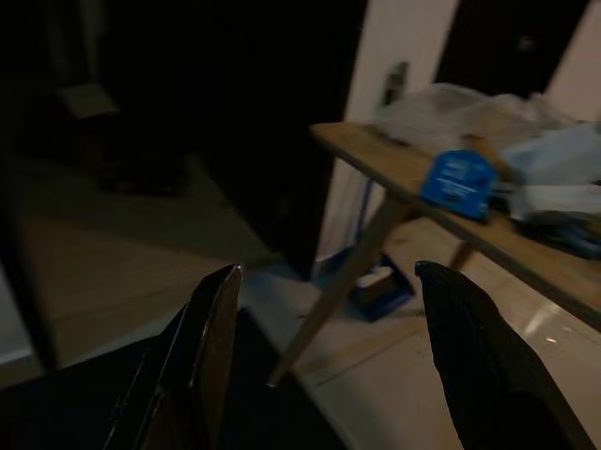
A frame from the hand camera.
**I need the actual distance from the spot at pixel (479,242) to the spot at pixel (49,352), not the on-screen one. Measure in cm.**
102.0 centimetres

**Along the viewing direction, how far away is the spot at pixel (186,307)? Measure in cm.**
8.5 centimetres

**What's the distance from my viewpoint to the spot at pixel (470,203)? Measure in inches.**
16.6 inches

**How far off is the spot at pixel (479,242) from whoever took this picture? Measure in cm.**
39.6 centimetres

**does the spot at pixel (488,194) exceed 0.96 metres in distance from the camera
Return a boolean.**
false

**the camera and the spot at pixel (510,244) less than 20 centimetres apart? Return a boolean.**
false

